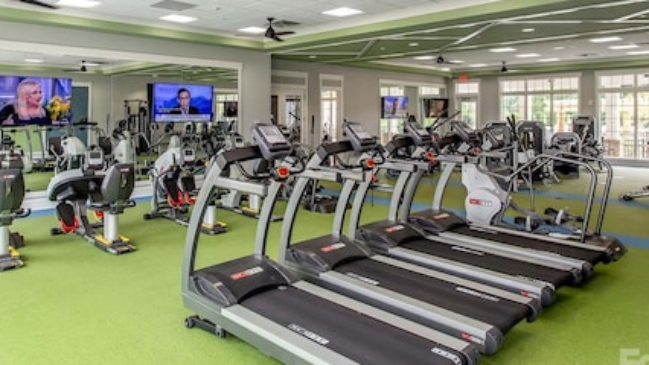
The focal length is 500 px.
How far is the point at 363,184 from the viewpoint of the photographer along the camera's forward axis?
14.5 feet

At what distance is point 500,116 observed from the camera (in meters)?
17.3

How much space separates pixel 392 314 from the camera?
3.24 meters

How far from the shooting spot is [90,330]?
327cm

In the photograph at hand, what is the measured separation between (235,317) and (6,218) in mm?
2916

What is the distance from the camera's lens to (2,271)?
4.38 meters

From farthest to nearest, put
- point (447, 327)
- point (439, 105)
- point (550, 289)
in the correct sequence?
point (439, 105)
point (550, 289)
point (447, 327)

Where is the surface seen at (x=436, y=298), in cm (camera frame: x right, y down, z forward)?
(76, 80, 353)

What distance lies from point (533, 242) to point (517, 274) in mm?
1101

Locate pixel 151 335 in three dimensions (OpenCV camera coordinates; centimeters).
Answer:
(-113, 100, 322)

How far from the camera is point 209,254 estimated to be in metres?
5.17

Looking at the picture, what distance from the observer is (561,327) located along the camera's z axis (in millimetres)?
3589

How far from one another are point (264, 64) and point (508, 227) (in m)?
6.48

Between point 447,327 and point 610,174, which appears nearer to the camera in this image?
point 447,327

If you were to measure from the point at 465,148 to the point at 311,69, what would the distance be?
6.73 meters

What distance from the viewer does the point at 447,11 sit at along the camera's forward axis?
7.42 meters

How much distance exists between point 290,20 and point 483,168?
420 centimetres

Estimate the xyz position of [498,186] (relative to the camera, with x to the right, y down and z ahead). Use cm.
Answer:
(205, 4, 607)

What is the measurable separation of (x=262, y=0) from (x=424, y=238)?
4023 mm

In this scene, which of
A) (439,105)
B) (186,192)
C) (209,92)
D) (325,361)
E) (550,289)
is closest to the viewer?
(325,361)

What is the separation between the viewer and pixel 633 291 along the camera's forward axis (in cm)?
439

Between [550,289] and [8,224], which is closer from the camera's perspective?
[550,289]

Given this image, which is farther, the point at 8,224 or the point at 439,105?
the point at 439,105
